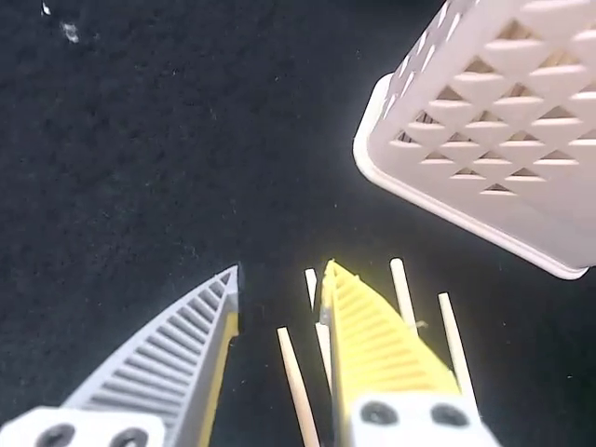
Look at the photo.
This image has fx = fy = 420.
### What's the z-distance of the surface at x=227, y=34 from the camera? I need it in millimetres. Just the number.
222

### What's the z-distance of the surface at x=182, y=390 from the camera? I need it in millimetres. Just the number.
84

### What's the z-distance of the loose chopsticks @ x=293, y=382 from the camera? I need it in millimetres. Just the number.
166

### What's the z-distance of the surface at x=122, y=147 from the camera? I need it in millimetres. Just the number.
184

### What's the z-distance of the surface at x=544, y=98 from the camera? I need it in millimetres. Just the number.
142

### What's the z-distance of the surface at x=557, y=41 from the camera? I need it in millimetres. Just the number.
124

